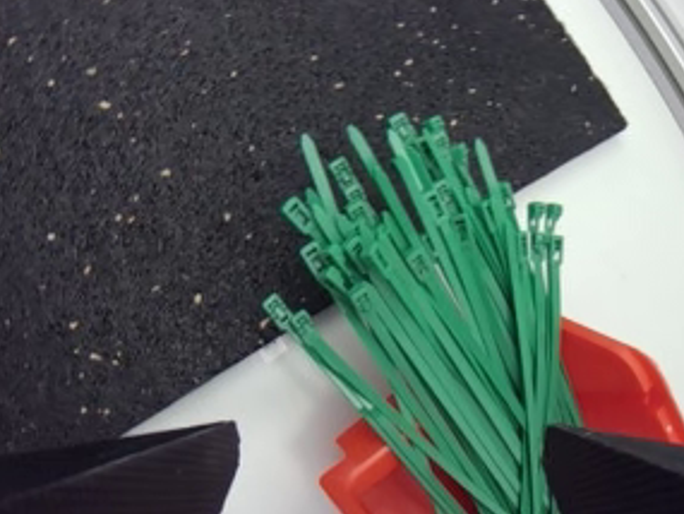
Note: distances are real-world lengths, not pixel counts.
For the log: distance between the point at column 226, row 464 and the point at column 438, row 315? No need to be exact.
around 14 centimetres

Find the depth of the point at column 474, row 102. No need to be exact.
around 34 centimetres

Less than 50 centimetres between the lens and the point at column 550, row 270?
yes

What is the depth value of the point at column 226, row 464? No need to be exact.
around 10 centimetres

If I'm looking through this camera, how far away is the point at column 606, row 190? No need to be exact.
around 37 centimetres

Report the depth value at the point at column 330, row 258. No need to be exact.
around 21 centimetres

